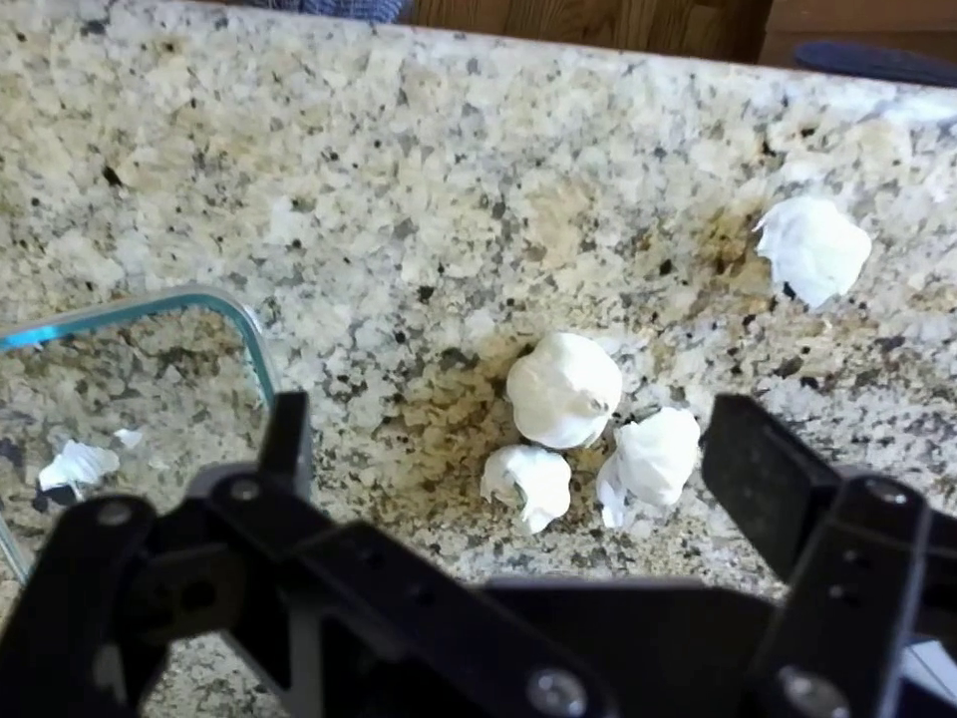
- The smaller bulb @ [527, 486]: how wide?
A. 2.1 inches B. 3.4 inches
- A. 2.1 inches
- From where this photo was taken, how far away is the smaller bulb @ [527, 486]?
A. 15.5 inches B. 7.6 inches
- A. 15.5 inches
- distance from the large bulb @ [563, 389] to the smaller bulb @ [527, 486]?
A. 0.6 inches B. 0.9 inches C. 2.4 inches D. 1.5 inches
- C. 2.4 inches
